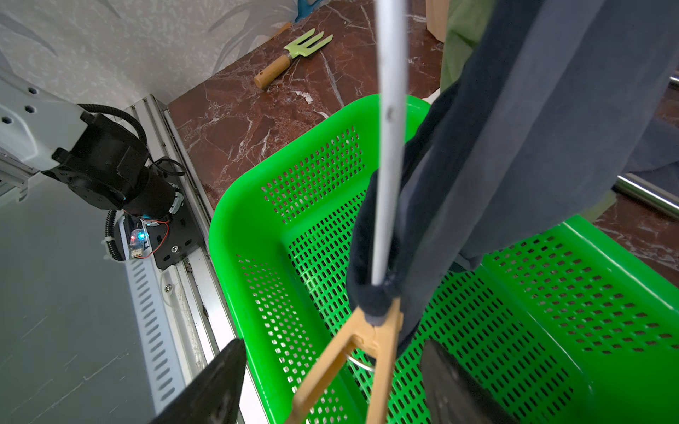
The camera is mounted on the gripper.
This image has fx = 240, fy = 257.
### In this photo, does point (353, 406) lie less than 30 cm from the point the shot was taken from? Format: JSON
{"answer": true}

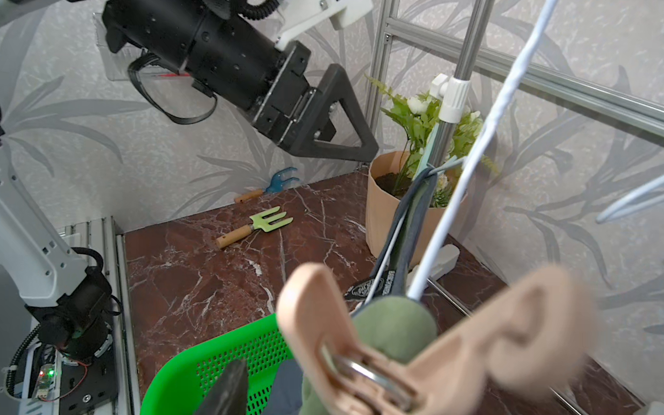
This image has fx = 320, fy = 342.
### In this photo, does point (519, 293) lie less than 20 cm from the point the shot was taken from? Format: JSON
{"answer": true}

